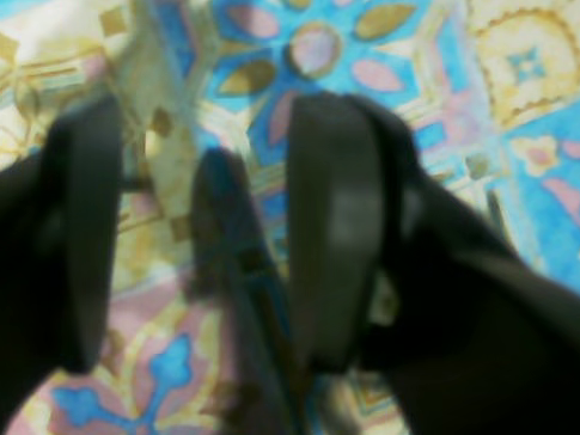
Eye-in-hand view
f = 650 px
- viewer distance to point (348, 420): 21.2 centimetres
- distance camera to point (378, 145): 9.3 centimetres
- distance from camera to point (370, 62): 20.0 centimetres
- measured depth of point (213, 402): 20.7 centimetres
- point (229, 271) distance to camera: 20.3 centimetres
